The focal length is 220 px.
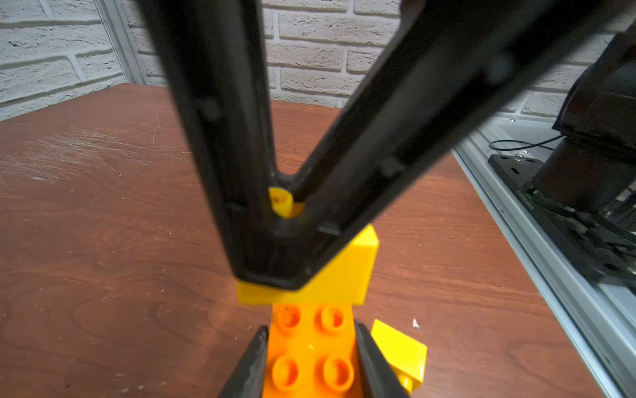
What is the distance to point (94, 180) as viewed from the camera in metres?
0.249

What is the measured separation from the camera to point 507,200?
0.268 m

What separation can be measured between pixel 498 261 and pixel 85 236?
359 millimetres

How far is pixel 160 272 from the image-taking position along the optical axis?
0.560ft

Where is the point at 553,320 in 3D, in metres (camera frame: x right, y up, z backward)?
(0.172, -0.077, -0.159)

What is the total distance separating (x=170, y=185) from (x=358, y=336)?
25.0cm

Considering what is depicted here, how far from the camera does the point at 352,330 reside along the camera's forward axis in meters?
0.086

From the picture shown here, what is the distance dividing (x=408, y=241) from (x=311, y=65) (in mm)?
417

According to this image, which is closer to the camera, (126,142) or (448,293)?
(448,293)

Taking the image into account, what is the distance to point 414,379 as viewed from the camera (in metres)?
0.113

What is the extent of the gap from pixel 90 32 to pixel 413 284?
0.716m

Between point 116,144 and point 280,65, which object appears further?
point 280,65

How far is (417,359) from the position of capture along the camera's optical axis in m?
0.118

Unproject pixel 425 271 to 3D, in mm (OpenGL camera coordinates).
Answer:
(91, -51, -182)

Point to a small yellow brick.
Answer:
(330, 279)

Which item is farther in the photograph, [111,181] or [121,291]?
[111,181]

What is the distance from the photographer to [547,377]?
13.3 cm

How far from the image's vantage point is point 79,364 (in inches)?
4.99
